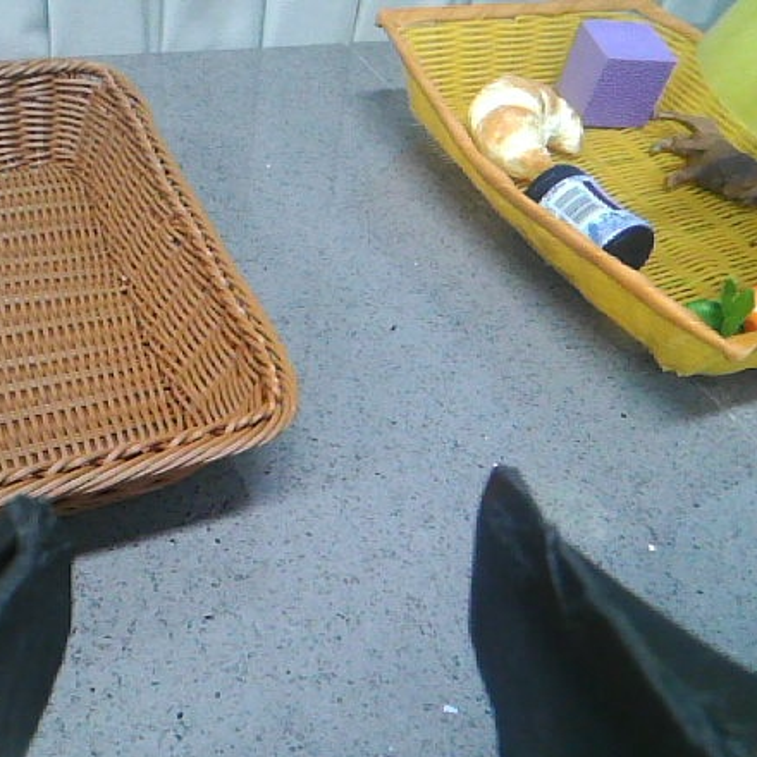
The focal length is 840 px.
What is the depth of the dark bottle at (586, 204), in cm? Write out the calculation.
Physical size ≈ 8.4 cm
Opposite edges: (541, 173), (651, 250)
Size in pixels = √((651 − 541)² + (250 − 173)²) = 134 px
Depth = focal length × physical size ÷ size in pixels = 840 × 8.4 ÷ 134 = 52.7 cm
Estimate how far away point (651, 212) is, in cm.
61.4
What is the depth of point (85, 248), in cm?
49.9
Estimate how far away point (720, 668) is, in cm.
7.4
